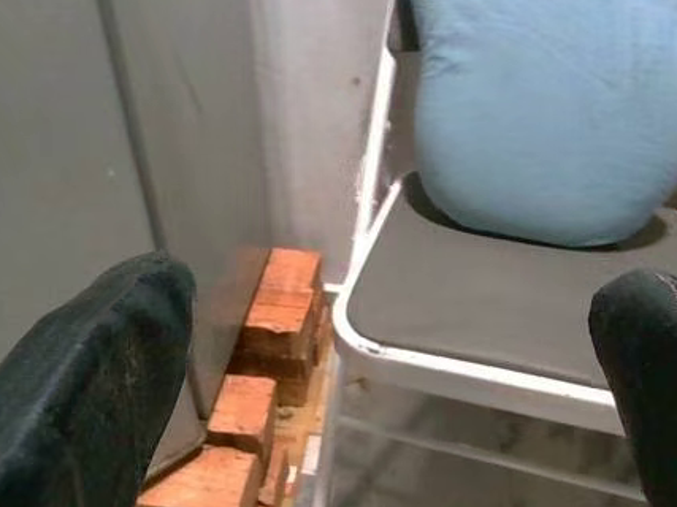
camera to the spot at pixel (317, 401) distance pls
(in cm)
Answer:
108.0 cm
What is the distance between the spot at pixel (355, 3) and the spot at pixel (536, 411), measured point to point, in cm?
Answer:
59.9 cm
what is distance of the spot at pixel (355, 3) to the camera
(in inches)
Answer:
35.1 in
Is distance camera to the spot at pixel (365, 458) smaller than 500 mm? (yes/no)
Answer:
No
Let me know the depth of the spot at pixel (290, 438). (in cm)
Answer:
102.2 cm
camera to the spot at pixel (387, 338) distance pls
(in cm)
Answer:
63.3 cm
